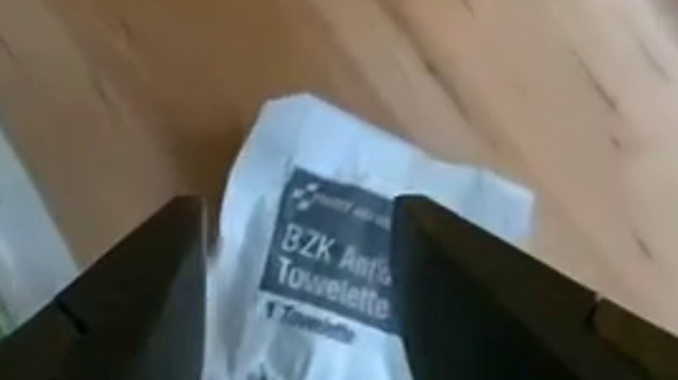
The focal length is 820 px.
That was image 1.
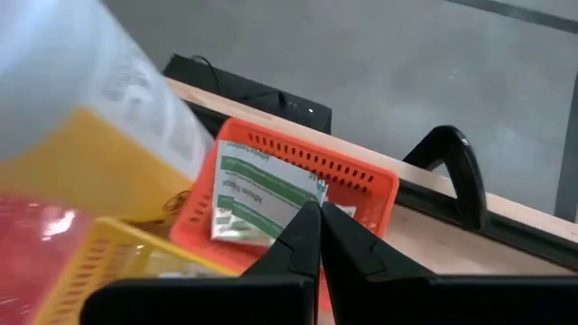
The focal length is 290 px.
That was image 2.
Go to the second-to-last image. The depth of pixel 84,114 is 11.6 cm.
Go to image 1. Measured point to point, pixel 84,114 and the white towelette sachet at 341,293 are 4.7 cm apart.
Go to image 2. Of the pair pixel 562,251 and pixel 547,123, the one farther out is pixel 547,123.
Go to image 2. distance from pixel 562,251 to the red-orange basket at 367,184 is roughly 17.5 cm
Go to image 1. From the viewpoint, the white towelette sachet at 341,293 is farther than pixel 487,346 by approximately 4.6 cm.
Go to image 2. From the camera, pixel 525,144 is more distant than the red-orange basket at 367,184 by 92.4 cm.
